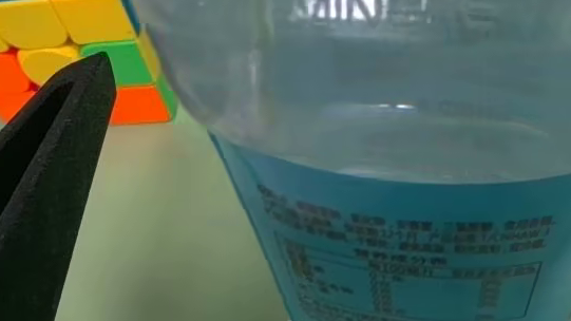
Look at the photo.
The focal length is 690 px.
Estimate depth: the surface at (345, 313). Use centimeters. Estimated at 10.3 centimeters.
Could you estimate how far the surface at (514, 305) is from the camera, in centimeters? Looks like 9.3 centimeters.
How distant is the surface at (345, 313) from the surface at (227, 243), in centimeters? Around 9.0 centimeters.
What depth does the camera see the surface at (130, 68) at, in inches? 7.7 inches from the camera.
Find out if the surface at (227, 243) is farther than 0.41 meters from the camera no
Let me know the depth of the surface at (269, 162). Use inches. Approximately 3.0 inches.
